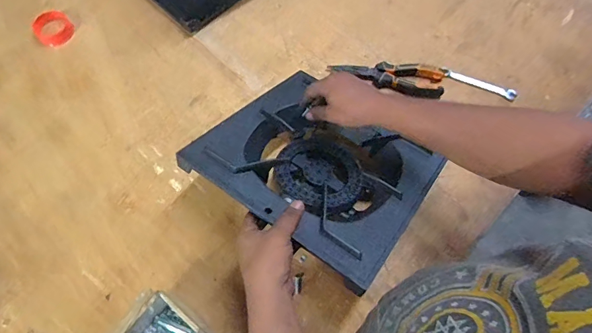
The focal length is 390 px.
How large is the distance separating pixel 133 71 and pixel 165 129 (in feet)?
0.470

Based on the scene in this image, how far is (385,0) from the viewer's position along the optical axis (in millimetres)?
808

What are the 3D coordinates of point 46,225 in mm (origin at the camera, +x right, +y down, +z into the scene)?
(-393, 93, 622)

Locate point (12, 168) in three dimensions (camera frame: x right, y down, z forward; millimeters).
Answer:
(-470, 3, 655)

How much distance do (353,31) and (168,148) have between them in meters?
0.420

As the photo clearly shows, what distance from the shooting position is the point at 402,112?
503 mm

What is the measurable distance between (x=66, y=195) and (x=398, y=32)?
2.199 ft

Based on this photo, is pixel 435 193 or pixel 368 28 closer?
pixel 435 193

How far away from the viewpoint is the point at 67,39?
2.482 feet

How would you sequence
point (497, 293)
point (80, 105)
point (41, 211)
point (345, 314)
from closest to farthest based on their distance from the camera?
point (497, 293)
point (345, 314)
point (41, 211)
point (80, 105)

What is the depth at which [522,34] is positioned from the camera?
0.785 m

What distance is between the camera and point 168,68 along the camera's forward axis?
735mm

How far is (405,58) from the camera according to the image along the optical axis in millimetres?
756

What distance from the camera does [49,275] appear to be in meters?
0.590

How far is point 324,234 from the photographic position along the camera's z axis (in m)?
0.471

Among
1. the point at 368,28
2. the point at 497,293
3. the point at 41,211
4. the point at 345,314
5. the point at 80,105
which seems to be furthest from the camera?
the point at 368,28

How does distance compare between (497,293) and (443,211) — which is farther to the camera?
(443,211)

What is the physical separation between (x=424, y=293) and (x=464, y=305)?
5.4cm

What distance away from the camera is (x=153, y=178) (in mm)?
652

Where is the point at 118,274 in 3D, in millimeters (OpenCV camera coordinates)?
(-267, 163, 594)

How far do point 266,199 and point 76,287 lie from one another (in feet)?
1.078

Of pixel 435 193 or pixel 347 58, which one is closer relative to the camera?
pixel 435 193

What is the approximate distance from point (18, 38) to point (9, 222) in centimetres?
36.5
